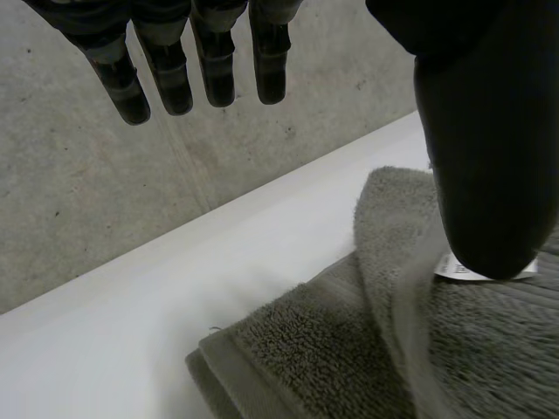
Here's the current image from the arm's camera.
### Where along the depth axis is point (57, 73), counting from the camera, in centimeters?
I'd estimate 48.9 centimeters.

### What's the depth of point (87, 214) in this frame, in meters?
Close to 0.525 meters.

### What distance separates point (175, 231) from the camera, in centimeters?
Somewhere near 56.6 centimeters.

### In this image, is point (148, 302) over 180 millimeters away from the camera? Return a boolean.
true

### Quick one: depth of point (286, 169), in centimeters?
Maybe 68.0 centimeters.

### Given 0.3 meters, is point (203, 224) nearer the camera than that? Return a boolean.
false

